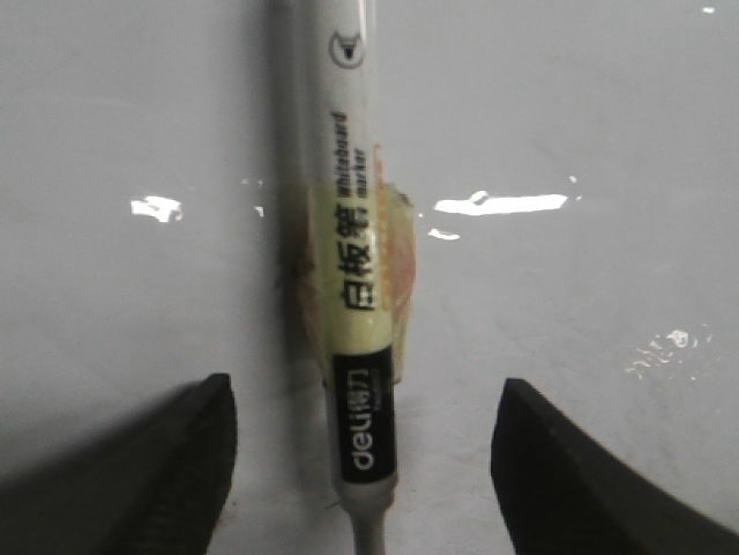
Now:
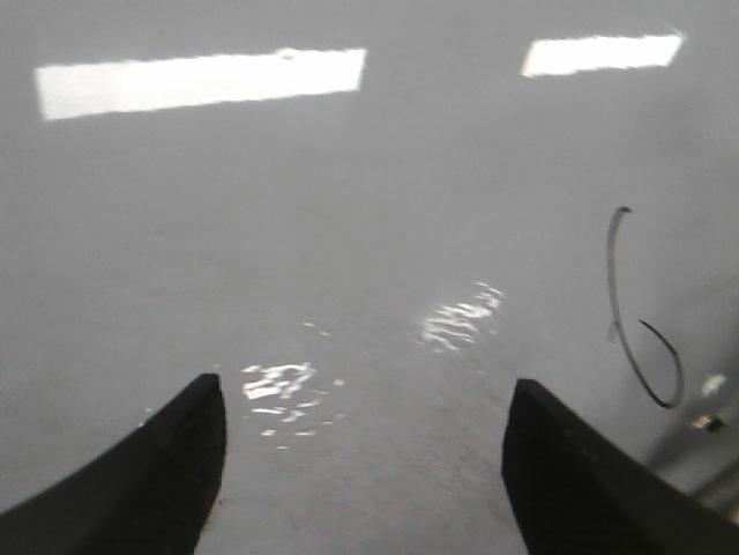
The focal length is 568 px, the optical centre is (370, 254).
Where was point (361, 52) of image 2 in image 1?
out of view
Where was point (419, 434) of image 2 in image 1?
hidden
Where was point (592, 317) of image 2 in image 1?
out of view
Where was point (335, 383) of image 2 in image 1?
hidden
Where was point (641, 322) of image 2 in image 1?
out of view
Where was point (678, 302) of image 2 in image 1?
out of view
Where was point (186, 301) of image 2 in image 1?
hidden
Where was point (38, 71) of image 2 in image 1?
out of view
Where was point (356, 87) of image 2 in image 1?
out of view
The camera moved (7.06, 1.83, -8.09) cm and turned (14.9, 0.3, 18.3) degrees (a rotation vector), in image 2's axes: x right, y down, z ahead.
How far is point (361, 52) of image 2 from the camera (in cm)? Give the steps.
In image 1: out of view, so can't triangulate
Depth ≈ 27.1 cm
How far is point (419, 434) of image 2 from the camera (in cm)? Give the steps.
In image 1: hidden, so can't triangulate
Depth ≈ 23.7 cm
